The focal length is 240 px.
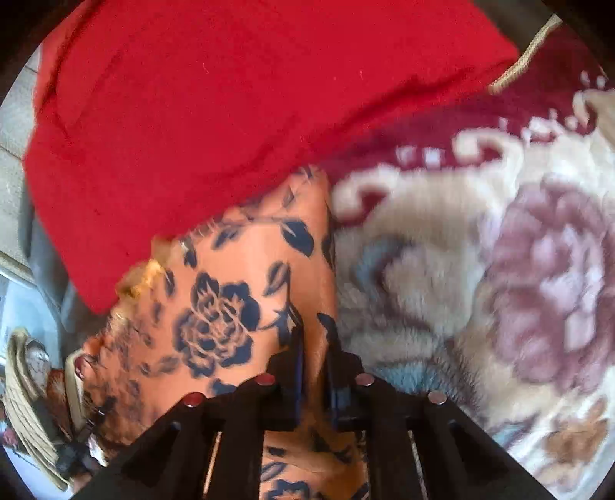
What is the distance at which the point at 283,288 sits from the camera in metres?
0.125

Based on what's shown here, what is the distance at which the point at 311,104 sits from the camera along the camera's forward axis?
183mm

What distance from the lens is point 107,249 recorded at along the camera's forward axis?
29.3cm

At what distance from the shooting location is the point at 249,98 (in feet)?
0.586

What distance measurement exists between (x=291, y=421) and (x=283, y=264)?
0.263 ft

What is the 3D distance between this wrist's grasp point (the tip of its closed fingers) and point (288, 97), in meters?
0.205

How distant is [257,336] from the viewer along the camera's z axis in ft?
0.420

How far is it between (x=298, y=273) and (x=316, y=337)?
3.5cm

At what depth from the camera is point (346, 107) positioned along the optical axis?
180 mm

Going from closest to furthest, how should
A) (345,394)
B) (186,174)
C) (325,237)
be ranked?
(345,394), (325,237), (186,174)

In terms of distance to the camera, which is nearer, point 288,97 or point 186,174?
point 288,97

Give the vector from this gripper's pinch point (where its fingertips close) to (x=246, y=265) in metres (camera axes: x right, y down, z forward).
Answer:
(-0.038, -0.039, 0.008)

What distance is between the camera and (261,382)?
0.257ft

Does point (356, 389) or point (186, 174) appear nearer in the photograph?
point (356, 389)

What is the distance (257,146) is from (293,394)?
0.728 feet

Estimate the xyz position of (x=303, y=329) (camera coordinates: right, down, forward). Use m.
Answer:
(-0.003, 0.029, 0.112)

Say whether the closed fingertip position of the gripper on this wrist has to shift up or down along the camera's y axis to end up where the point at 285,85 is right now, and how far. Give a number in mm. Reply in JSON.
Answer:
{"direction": "up", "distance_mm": 206}

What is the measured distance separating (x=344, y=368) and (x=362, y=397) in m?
0.016

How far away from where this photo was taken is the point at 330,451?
0.083 m

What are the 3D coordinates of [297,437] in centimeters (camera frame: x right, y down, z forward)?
(-0.6, 7.4, 8.5)

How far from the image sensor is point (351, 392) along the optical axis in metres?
0.077

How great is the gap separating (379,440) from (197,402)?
60 millimetres

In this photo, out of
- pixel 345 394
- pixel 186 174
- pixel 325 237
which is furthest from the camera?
pixel 186 174

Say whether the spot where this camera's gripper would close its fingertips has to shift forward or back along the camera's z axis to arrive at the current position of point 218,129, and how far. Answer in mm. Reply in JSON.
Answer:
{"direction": "forward", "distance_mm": 71}

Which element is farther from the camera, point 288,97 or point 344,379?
point 288,97

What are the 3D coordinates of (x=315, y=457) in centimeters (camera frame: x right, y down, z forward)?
(0.2, 8.5, 8.3)
